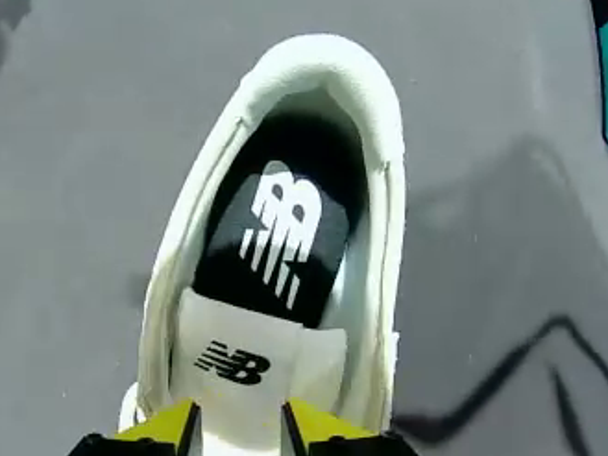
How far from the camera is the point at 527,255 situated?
22.5 centimetres

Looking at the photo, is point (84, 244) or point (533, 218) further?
point (533, 218)

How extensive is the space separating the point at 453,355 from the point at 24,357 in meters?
0.261

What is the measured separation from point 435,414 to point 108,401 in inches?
7.67

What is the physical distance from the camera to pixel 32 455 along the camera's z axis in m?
0.176

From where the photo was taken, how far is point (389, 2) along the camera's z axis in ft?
0.774

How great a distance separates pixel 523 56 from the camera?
0.799ft

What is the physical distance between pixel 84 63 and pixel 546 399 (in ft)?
1.264

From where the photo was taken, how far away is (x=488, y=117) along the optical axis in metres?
0.233

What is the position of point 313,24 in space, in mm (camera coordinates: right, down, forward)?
(10, -130, 228)

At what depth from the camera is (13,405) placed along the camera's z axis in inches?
7.08

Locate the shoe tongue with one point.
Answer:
(233,372)

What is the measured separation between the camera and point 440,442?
207mm

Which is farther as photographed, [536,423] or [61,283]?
[536,423]

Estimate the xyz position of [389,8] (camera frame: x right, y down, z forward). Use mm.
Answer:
(63, -150, 235)

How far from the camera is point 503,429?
0.212 m

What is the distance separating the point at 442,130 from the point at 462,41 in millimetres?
76

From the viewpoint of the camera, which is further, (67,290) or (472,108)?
(472,108)

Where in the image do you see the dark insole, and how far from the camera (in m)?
(278, 235), 0.164 m
